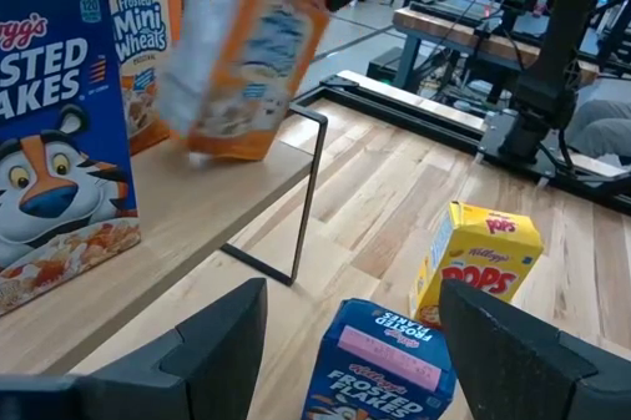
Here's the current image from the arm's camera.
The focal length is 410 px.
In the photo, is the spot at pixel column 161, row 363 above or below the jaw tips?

Below.

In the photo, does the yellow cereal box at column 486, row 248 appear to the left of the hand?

Nope.

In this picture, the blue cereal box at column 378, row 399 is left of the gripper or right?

Right.

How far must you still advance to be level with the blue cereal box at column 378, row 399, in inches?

Roughly 3.2in.

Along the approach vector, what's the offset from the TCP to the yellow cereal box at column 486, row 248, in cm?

Roughly 20.1cm.

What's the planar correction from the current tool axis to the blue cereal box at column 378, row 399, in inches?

Right 0.8in, down 4.4in.

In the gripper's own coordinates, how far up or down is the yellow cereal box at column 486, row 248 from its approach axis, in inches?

Down 2.8in.

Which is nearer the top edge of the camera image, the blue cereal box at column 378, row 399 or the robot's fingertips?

The robot's fingertips.

